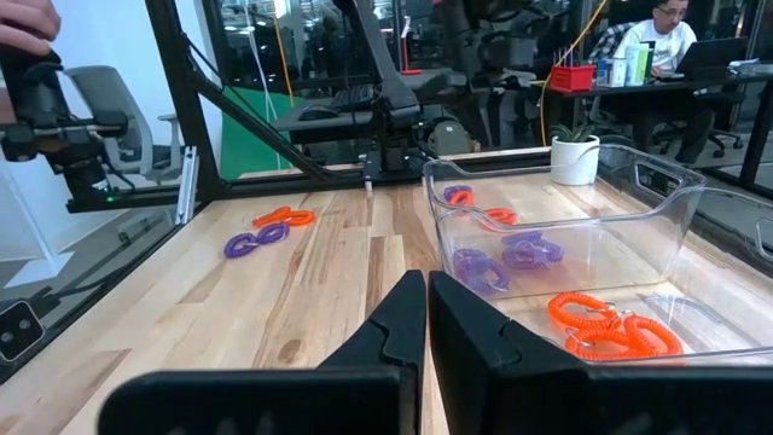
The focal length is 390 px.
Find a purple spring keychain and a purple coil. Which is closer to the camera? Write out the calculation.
Purple spring keychain: at (452, 189), depth ≈ 70.0 cm
Purple coil: at (243, 243), depth ≈ 55.9 cm
Depths: 55.9 < 70.0
Closer: purple coil
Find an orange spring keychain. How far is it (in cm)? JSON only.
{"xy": [562, 315], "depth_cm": 34.6}
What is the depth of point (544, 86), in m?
2.76
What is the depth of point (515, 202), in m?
0.63
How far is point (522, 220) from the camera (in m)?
0.56
